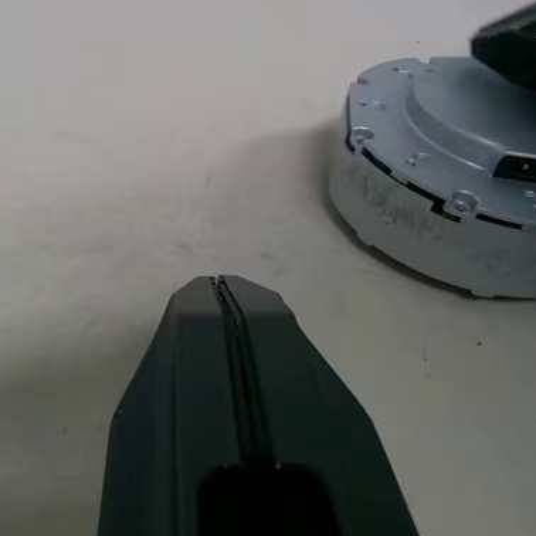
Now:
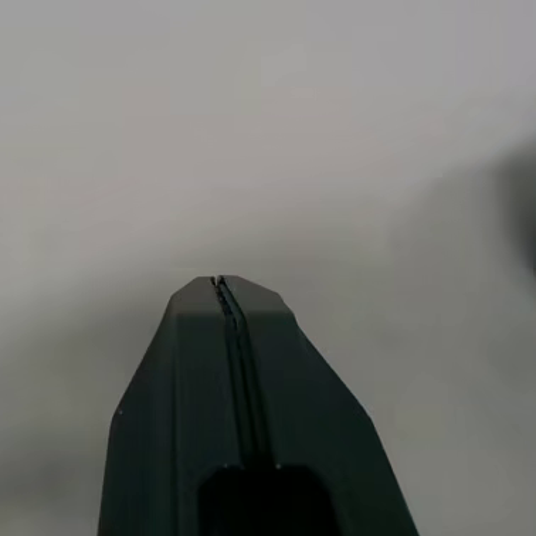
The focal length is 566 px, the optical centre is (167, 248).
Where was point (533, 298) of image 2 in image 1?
[309, 208]
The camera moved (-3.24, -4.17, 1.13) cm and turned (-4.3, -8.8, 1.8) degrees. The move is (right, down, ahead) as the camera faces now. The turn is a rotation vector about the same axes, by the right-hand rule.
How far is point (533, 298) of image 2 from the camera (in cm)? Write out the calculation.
In image 1: (309, 208)
Lens distortion: too large to triangulate
Depth by eye: about 15.7 cm
